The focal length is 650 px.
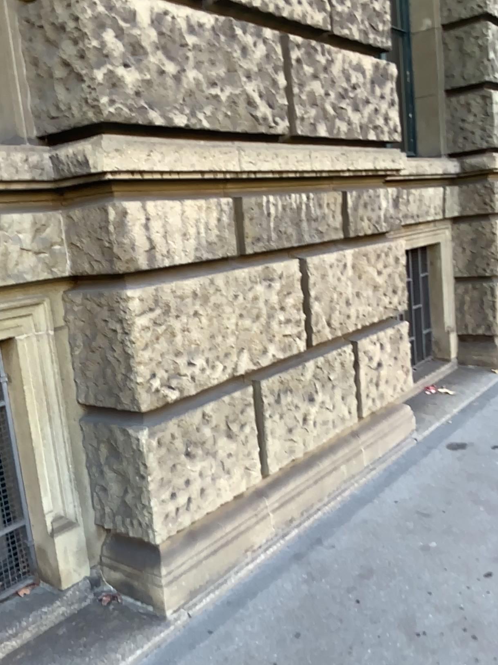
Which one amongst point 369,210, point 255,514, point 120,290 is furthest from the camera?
point 369,210

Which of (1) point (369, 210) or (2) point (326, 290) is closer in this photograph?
(2) point (326, 290)

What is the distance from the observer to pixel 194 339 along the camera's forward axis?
2560 mm

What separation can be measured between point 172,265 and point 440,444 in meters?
2.30

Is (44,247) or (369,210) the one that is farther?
(369,210)

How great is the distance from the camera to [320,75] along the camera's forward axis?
3172 millimetres

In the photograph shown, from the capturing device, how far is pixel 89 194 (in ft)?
7.69

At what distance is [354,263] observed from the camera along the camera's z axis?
3506mm

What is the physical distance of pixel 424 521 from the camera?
3094 mm

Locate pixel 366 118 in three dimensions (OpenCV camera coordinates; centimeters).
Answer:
(65, -118, 355)

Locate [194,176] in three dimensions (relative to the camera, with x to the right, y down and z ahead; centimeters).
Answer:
(-21, -61, 254)

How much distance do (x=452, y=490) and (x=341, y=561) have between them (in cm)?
88

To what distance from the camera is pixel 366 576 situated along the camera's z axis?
8.81 ft

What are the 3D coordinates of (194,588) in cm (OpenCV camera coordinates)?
(-22, 102, 259)

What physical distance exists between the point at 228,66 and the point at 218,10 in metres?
0.21

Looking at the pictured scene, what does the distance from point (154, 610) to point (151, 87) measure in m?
1.96

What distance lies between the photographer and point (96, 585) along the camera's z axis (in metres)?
2.58

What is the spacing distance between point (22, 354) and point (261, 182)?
4.13 ft

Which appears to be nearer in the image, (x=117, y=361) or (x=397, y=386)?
(x=117, y=361)

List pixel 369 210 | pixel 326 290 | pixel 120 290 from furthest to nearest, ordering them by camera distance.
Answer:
1. pixel 369 210
2. pixel 326 290
3. pixel 120 290

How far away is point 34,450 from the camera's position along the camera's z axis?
2465 mm

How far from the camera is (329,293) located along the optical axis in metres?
3.31

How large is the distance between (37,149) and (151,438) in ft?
3.64
